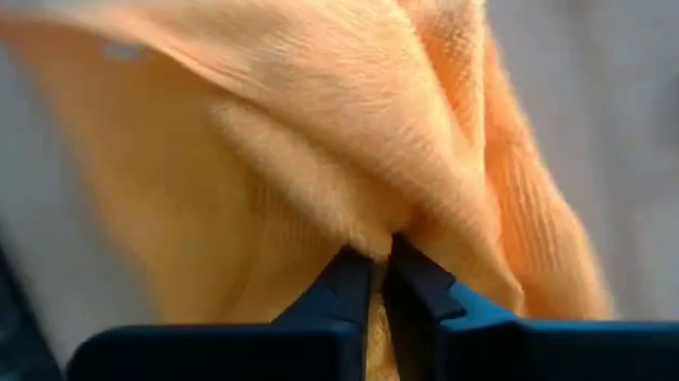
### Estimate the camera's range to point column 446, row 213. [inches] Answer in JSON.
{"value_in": 3.5}

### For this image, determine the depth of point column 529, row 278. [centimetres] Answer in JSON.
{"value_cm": 10.3}

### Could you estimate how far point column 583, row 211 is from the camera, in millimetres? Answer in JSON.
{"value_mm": 121}

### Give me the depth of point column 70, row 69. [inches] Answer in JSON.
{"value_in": 4.7}

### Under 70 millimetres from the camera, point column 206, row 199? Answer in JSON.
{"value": false}

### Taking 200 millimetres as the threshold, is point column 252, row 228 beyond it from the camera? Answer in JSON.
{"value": false}

